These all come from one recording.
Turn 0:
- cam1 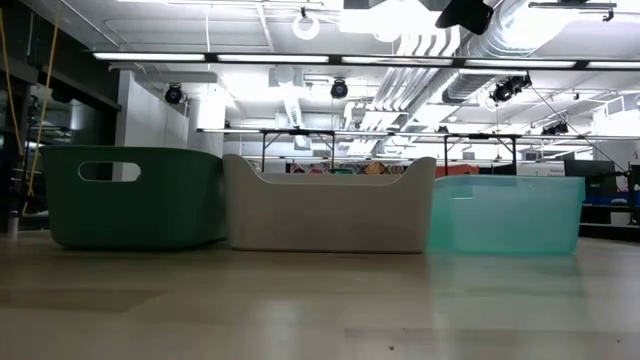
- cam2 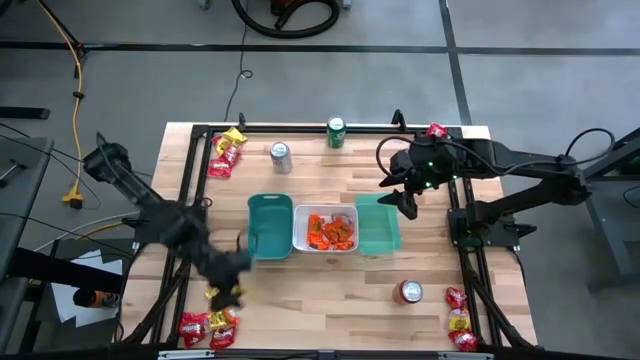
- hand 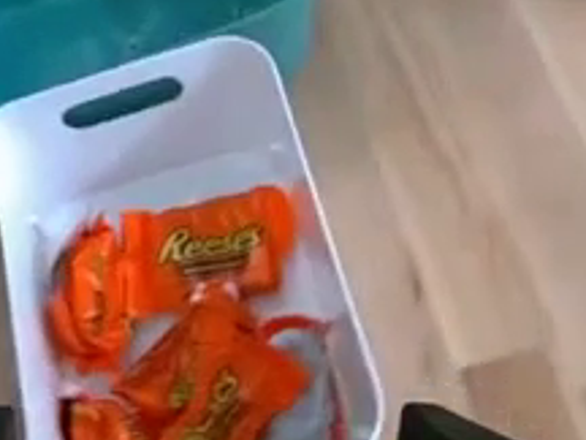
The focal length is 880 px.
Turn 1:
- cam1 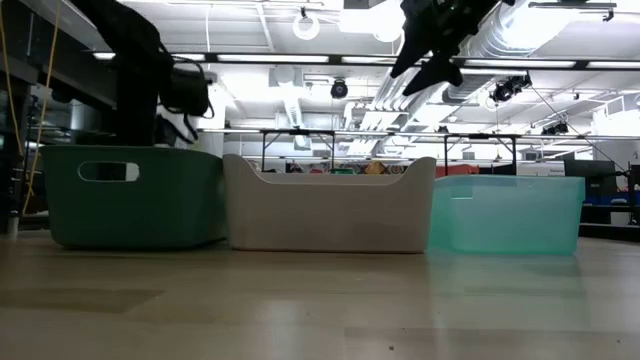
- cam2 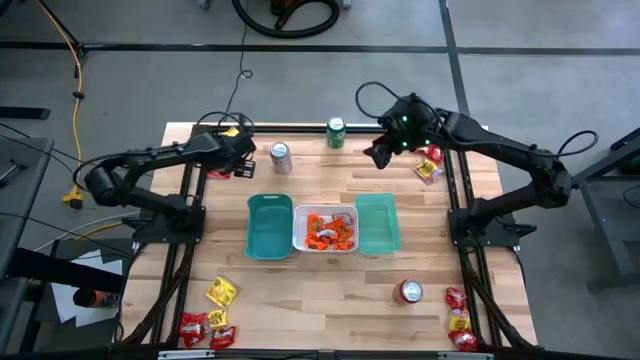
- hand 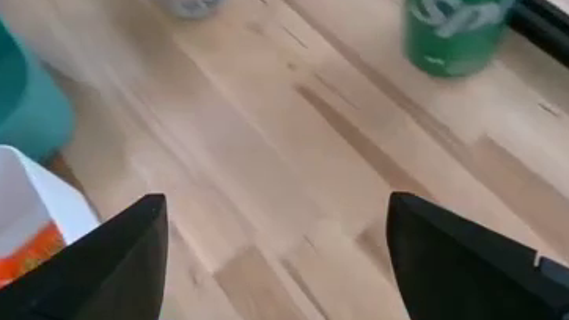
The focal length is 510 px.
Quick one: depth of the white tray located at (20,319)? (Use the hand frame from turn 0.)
369 mm.

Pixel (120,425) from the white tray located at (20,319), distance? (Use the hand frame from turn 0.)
64 mm.

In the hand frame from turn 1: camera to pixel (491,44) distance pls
323 mm.

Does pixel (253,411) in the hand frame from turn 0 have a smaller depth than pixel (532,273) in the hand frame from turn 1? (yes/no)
No.

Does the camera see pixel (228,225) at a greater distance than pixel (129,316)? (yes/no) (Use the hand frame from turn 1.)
Yes.

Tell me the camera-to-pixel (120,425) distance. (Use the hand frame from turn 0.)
371 mm.

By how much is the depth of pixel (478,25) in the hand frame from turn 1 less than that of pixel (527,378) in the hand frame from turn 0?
99 mm.

